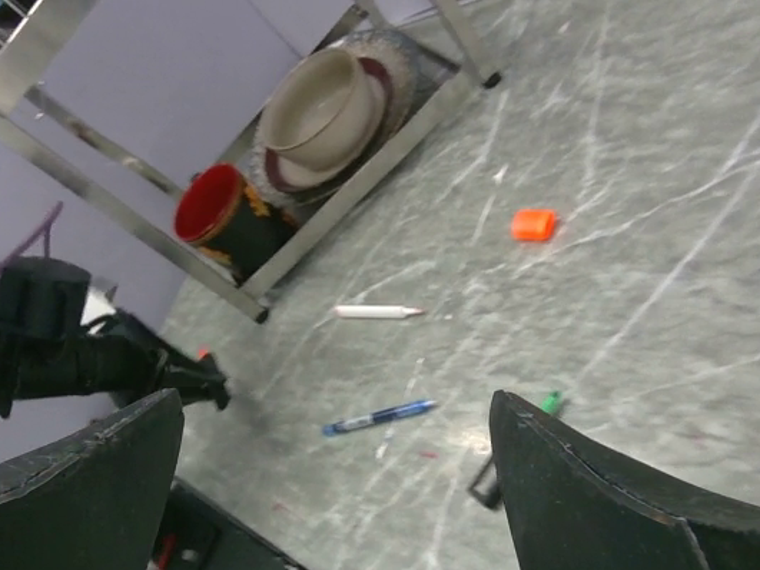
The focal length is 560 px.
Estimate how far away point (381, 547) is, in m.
0.46
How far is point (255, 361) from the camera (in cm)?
67.5
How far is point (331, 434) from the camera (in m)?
0.54
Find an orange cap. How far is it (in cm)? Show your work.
Location: (534, 224)
Opposite edges: (511, 225), (554, 225)
Size in the image = 554 - 511 = 43 px
Physical size ≈ 3.7 cm
Distance = focal length · physical size / size in the image = 560 · 3.7 / 43 = 48.2 cm
